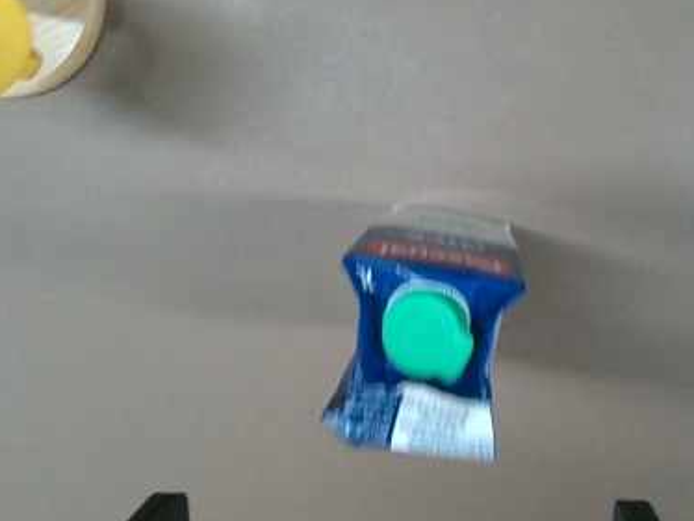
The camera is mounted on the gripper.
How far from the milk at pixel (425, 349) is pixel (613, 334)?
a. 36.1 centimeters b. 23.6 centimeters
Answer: b.
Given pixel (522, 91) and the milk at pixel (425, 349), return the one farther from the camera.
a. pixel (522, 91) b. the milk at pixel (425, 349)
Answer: a.
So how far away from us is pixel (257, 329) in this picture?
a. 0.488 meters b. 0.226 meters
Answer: a.
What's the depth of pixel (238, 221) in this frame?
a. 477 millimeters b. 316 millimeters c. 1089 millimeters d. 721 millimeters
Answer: a.
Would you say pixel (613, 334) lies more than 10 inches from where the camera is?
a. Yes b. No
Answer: a.
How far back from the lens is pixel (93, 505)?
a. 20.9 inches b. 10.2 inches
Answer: a.
